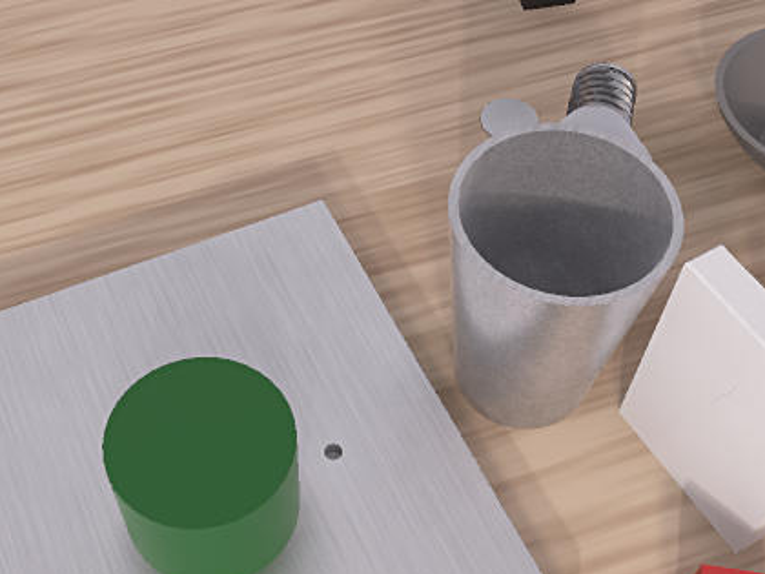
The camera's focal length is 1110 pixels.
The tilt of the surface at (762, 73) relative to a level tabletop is 52°.
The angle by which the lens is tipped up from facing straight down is 36°.
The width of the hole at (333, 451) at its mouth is 0.6 cm.
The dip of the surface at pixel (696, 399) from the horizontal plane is 90°.
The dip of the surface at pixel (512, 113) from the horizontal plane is 0°.
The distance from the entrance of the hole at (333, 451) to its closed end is 0.6 cm.
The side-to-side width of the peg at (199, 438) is 5.5 cm.
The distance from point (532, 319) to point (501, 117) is 17.5 cm.
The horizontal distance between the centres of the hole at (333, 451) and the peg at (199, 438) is 4.2 cm.
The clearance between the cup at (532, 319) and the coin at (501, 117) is 8.7 cm.
